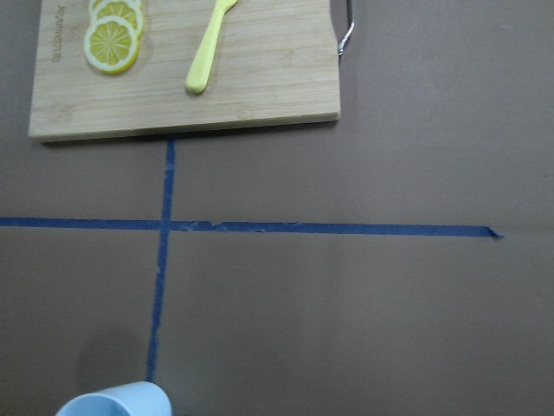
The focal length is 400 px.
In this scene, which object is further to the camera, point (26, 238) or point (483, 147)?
point (26, 238)

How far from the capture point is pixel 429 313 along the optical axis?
1.186ft

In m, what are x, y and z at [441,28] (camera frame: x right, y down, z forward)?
(0.167, -0.181, 0.406)

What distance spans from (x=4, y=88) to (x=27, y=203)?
0.143 metres

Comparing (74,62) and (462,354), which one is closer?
(462,354)

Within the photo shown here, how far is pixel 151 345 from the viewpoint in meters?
0.387

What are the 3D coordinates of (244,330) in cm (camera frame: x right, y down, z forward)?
(-3.2, 11.7, 37.9)

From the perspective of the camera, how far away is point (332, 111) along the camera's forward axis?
39.1 centimetres

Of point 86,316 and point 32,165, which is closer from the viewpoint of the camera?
point 86,316

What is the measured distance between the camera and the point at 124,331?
393mm

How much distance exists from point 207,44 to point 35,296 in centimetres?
31.4

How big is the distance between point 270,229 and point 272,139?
3.60 inches

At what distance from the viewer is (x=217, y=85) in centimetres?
41.0

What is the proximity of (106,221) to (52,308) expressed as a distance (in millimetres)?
103

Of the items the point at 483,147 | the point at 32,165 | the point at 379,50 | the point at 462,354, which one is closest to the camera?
the point at 462,354

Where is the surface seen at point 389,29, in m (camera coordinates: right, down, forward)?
(0.115, -0.183, 0.413)

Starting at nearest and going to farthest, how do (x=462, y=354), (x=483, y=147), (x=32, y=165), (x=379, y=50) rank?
(x=462, y=354) < (x=483, y=147) < (x=379, y=50) < (x=32, y=165)

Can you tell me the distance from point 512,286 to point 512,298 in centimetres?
1.1

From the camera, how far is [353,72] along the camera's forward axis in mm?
410

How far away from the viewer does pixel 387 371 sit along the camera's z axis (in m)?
0.358

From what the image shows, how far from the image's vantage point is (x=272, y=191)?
1.308 ft

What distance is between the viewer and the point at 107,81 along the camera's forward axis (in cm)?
42.7

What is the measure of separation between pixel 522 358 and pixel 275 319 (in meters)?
0.218
